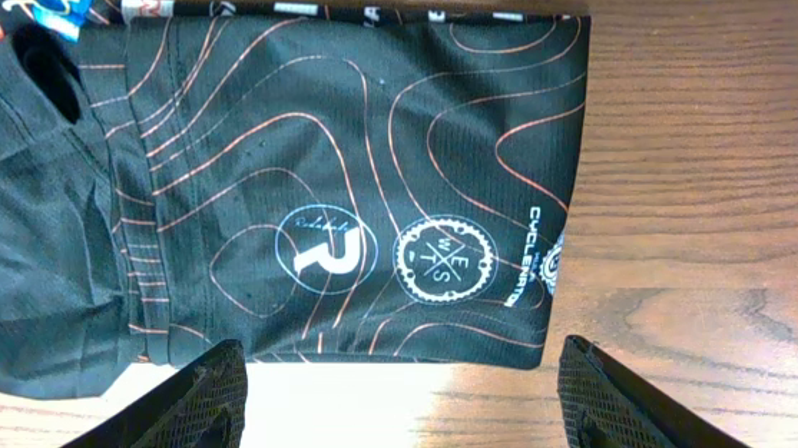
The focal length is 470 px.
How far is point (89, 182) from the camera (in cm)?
19.6
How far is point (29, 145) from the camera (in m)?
0.187
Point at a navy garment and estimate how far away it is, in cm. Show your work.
Position in the image: (275, 181)
Edge pixels: (267, 15), (267, 361)
Apparent size = 361 - 15 = 346 px
Physical size ≈ 15.7 cm
Depth = focal length × physical size / apparent size = 470 × 15.7 / 346 = 21.3 cm
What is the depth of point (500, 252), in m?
0.202
